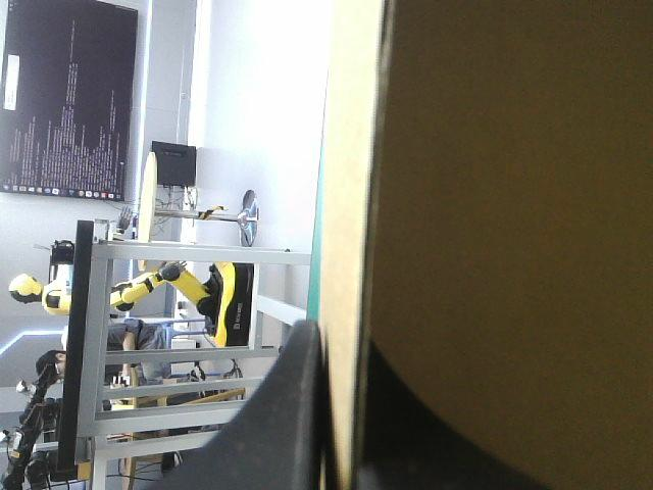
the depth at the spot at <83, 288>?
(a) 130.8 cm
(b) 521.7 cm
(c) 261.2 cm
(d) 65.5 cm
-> (a) 130.8 cm
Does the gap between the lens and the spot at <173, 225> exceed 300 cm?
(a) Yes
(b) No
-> (a) Yes
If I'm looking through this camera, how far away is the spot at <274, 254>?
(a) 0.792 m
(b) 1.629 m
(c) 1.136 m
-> (b) 1.629 m
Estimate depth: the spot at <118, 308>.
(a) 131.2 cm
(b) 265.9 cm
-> (b) 265.9 cm
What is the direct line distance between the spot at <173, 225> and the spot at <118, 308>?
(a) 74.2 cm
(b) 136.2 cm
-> (b) 136.2 cm
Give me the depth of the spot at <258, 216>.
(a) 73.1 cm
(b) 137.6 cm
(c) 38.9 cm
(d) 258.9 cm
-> (d) 258.9 cm
